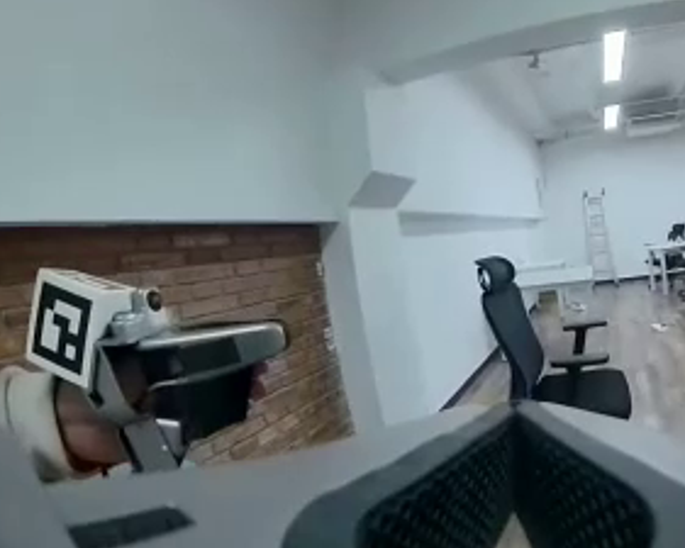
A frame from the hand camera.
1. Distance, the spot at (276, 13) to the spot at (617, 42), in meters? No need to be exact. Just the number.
2.8
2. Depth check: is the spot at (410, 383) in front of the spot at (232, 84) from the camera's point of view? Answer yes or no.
No.
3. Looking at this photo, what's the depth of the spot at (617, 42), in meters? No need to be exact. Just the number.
2.2
